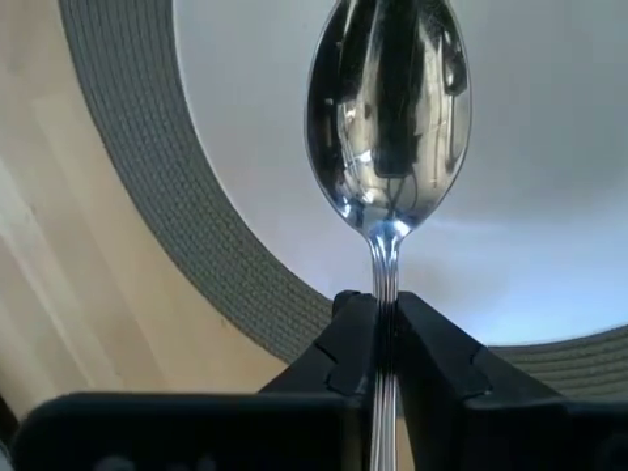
camera depth of the point at (x=267, y=232) ... 21.8 centimetres
the shiny metal spoon at (x=389, y=118) camera depth ... 9.6 centimetres
the point at (x=551, y=173) depth from viewpoint ... 15.1 centimetres
the point at (x=240, y=67) → the point at (x=230, y=298) length ... 12.7 centimetres
viewer distance to the point at (x=230, y=298) ... 24.9 centimetres
